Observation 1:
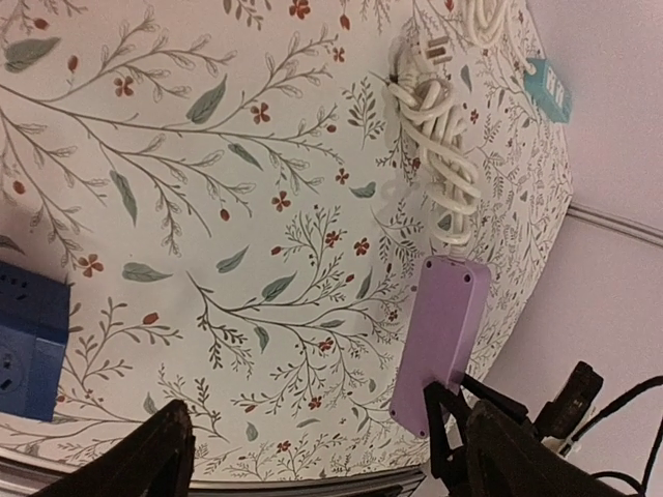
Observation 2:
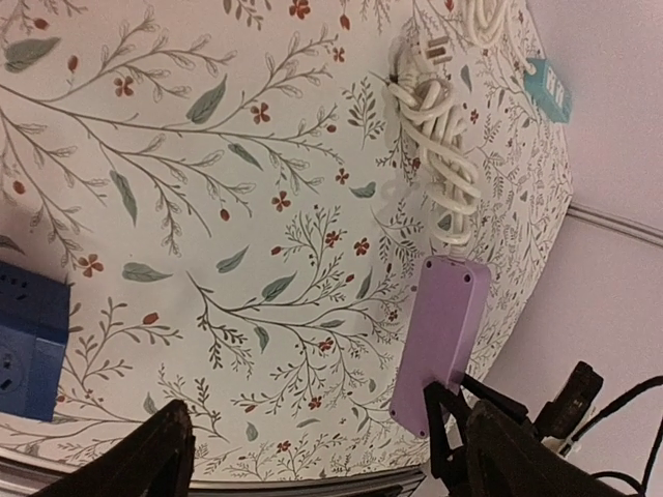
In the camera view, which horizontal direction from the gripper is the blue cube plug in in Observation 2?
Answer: Left.
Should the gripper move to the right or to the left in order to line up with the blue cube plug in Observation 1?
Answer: Left.
